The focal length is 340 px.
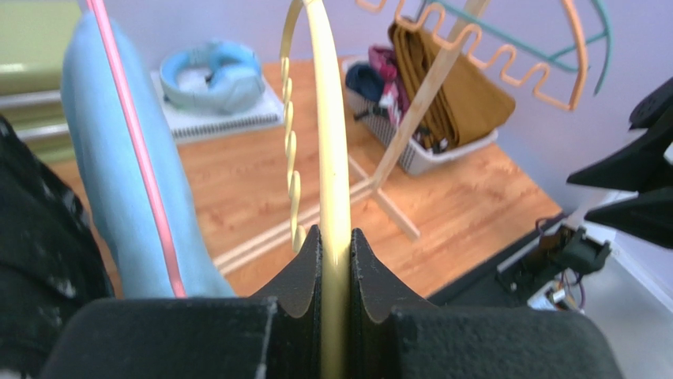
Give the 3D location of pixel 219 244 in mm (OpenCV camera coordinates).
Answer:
(-201, 85, 557)

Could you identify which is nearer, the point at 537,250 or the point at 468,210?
the point at 537,250

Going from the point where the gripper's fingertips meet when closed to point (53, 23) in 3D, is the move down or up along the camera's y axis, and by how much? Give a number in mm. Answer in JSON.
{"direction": "up", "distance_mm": 262}

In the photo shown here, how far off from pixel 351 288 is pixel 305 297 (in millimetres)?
35

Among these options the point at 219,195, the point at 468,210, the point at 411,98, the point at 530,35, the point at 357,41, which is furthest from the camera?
the point at 357,41

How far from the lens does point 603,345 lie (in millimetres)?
32

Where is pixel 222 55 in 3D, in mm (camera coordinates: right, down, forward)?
(-259, -297, 734)

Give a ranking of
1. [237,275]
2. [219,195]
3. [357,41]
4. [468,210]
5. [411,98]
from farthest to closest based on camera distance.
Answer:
[357,41], [468,210], [411,98], [219,195], [237,275]

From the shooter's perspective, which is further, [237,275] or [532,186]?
[532,186]

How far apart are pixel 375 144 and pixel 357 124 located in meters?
0.073

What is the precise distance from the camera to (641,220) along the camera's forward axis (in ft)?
1.074

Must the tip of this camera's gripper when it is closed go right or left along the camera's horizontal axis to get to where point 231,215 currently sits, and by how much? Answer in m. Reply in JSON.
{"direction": "left", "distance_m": 0.193}

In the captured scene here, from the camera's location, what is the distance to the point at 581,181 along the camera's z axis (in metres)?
0.398

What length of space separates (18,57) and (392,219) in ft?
2.046

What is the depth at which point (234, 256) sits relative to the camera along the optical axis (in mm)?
531

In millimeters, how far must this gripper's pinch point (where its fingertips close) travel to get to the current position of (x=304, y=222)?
465

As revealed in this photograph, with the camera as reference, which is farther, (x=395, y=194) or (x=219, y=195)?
(x=395, y=194)

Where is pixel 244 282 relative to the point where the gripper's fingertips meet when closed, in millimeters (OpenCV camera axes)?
(-152, 122, 383)

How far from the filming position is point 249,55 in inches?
28.85

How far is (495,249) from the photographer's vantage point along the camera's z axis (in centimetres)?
72.0

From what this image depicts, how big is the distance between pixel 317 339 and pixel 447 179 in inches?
30.43

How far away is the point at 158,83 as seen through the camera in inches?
28.88

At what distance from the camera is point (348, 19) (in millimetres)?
953

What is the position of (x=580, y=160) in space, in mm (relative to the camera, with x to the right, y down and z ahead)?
(591, -80, 839)

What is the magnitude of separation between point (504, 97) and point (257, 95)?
1.824 feet

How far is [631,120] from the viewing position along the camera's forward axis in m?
0.593

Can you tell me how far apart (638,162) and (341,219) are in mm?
413
